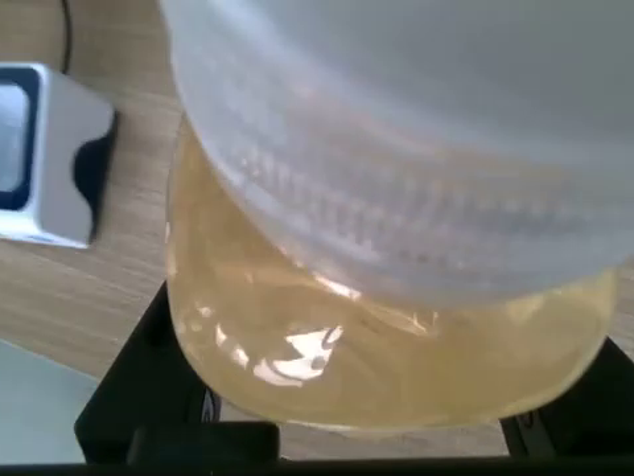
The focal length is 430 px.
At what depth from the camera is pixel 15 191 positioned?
26.9cm

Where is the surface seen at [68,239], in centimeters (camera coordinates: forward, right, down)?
(29.1, -17.2, 0.1)

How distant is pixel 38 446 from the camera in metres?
1.156

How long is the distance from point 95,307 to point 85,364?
0.041 metres

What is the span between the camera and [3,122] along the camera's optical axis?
28.1 cm

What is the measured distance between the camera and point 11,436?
117.6cm

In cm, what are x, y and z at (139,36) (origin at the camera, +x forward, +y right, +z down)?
(34.6, -14.5, -16.5)

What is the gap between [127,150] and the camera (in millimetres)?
327

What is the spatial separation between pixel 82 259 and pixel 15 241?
6.7 centimetres

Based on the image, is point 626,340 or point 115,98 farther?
point 115,98

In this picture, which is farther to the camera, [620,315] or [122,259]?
[122,259]

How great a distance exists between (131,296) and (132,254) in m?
0.031

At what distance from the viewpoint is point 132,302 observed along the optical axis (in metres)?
0.306

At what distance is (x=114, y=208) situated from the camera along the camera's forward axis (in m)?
0.321

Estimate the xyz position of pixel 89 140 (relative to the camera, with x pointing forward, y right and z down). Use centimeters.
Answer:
(29.4, -15.8, -6.8)

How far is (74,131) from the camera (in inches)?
11.01

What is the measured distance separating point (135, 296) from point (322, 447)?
16.5 centimetres

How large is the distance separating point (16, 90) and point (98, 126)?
5.3 cm

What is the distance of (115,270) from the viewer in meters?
0.313

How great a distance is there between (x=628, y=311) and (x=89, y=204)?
1.144 ft
